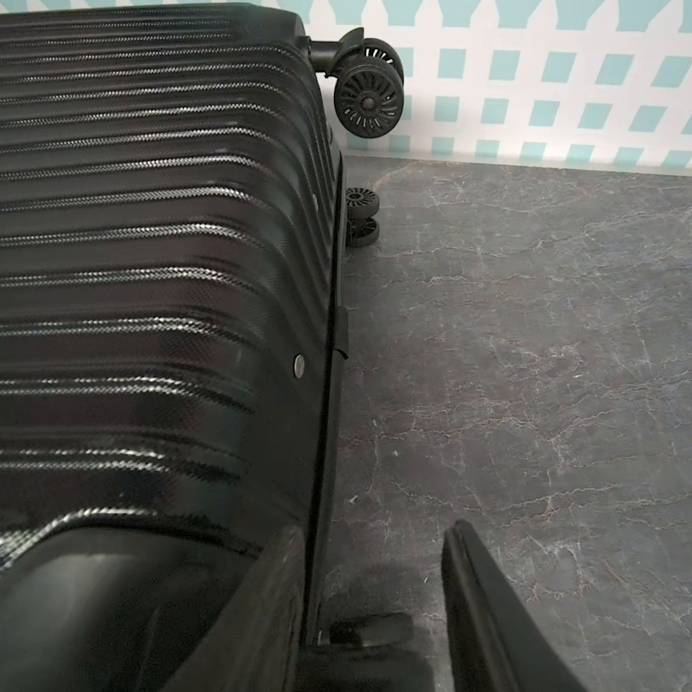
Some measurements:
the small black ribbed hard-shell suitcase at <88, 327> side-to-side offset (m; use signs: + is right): -0.086
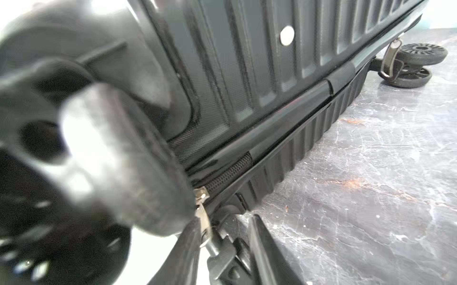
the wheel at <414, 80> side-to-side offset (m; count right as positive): 0.285
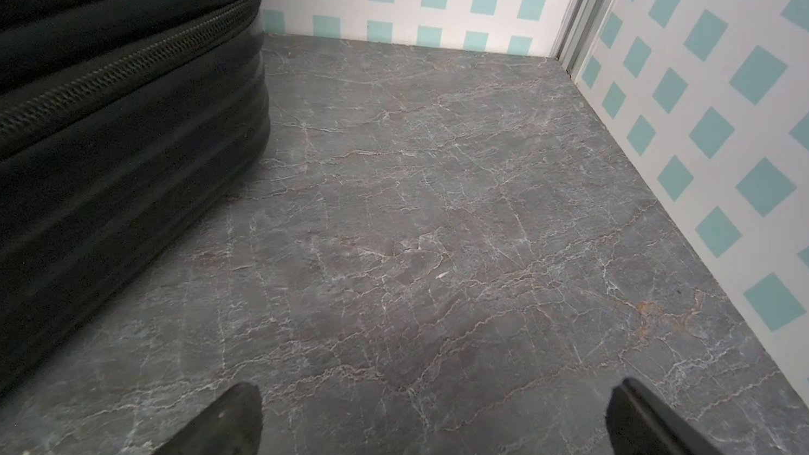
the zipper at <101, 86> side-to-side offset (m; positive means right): -0.124
